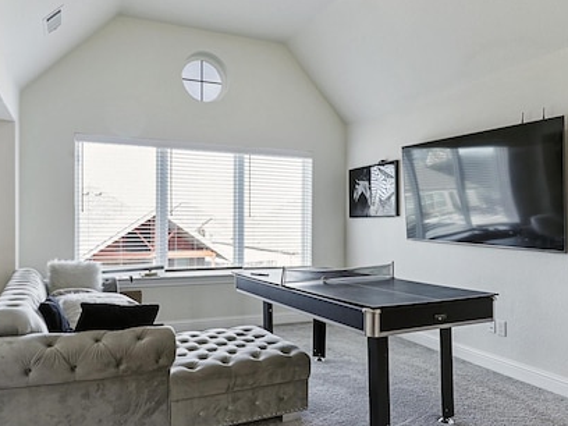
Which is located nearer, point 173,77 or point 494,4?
point 494,4

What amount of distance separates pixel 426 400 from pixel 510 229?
1.49m

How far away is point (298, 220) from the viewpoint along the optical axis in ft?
19.5

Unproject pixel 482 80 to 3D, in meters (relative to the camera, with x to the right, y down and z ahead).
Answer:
(1.72, -1.16, 4.23)

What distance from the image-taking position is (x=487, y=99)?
4180 millimetres

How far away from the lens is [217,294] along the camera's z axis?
208 inches

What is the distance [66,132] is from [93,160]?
0.37 meters

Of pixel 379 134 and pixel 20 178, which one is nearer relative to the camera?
pixel 20 178

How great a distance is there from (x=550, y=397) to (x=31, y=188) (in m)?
4.70

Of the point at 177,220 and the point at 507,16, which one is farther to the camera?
the point at 177,220

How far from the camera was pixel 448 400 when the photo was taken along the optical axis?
300cm

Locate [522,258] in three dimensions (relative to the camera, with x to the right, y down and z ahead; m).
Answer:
(1.89, 0.36, 3.87)

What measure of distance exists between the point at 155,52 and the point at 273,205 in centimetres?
215

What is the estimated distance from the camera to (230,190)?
5529mm

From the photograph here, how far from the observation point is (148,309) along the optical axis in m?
2.60

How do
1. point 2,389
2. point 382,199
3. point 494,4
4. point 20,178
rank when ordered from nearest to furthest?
point 2,389
point 494,4
point 20,178
point 382,199

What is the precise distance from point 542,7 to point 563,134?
894 mm

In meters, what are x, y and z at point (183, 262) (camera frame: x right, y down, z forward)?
(-1.12, 0.55, 5.28)

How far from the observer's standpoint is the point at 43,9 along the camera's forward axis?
3245 mm

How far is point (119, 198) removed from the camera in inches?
196

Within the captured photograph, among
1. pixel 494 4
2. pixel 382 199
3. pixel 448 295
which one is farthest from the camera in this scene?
pixel 382 199

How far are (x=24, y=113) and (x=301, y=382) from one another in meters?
3.61

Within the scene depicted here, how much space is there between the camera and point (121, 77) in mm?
4918
